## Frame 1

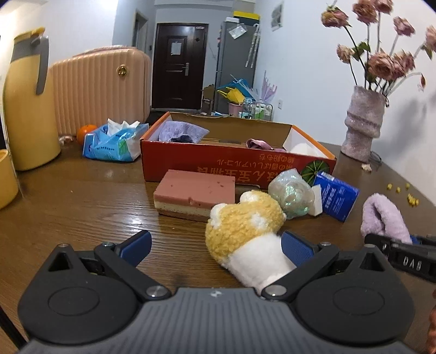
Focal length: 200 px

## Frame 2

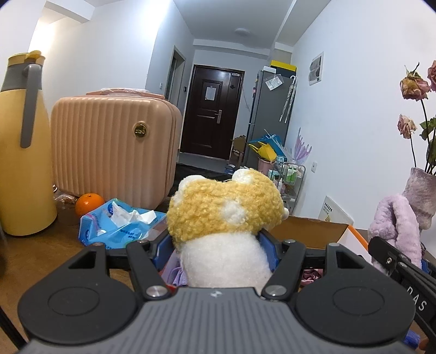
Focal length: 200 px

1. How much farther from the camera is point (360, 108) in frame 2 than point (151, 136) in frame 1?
69.2 cm
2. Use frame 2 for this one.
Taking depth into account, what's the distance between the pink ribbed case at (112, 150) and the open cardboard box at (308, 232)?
about 41.7 cm
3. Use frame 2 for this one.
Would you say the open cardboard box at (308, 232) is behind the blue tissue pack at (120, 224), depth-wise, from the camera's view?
yep
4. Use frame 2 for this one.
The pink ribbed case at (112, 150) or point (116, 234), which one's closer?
point (116, 234)
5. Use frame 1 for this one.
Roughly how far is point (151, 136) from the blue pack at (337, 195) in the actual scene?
about 31.0 cm
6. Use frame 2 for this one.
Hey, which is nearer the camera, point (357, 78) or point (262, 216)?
point (262, 216)
